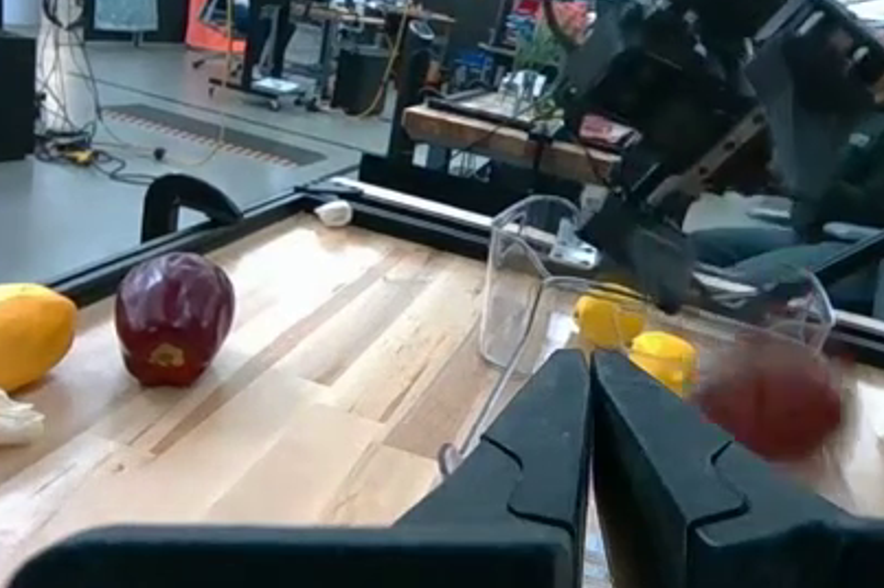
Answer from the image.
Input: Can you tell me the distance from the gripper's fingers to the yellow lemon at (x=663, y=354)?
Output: My estimate: 44.3 cm.
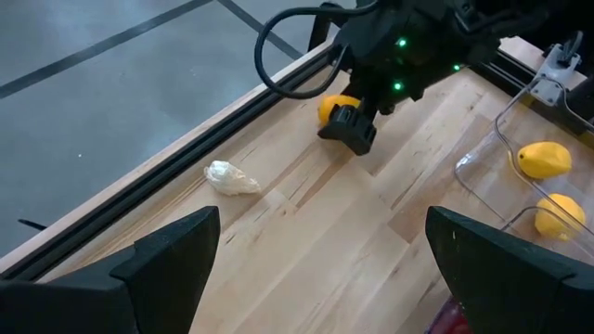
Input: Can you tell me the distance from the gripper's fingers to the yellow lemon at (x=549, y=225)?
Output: My estimate: 43.6 cm.
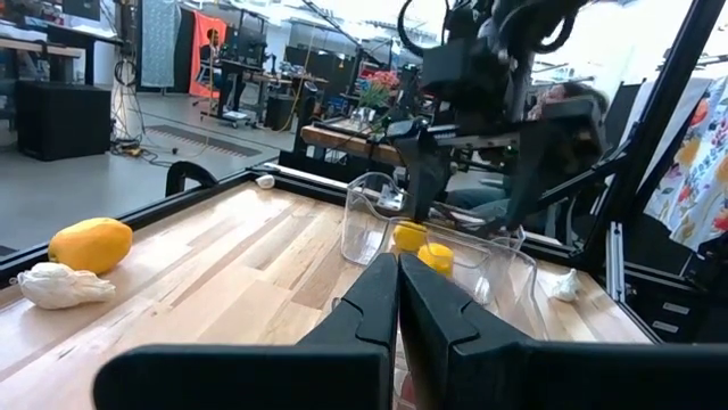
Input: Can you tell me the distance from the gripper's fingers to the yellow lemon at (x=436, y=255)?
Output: My estimate: 44.1 cm.
